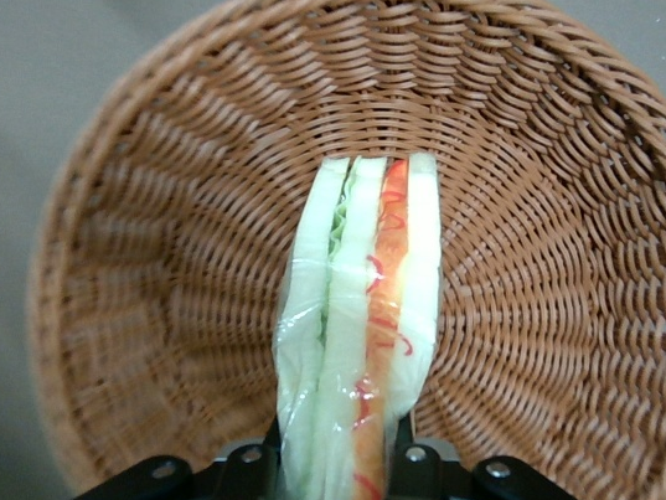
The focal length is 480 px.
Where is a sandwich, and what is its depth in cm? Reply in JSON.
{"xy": [357, 356], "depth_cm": 15.1}
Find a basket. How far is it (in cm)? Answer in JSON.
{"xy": [579, 207], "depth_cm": 23.8}
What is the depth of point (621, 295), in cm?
23.3
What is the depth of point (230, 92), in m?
0.208
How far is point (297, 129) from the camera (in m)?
0.230
